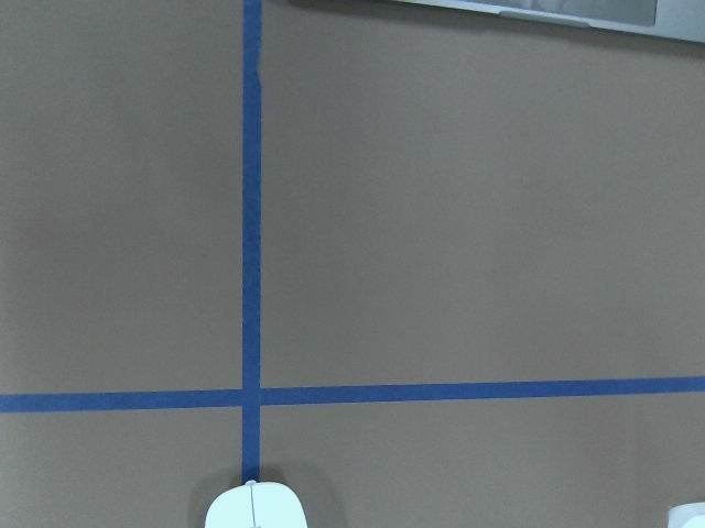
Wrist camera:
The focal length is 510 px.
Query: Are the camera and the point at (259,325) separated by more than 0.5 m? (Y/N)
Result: N
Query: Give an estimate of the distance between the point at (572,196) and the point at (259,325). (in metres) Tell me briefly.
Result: Going straight from the point at (572,196) to the point at (259,325) covers 0.201 m.
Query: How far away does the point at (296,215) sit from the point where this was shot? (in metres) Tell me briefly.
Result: Relative to the camera, the point at (296,215) sits at a depth of 0.286 m.
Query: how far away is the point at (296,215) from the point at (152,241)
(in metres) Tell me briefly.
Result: The point at (296,215) lies at a distance from the point at (152,241) of about 0.079 m.
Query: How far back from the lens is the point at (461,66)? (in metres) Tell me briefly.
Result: The point at (461,66) appears at a camera distance of 0.292 m.
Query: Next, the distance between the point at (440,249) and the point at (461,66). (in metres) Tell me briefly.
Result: The real-world distance between the point at (440,249) and the point at (461,66) is approximately 0.105 m.
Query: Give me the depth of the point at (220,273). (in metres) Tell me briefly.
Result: The z-distance from the camera to the point at (220,273) is 0.283 m.
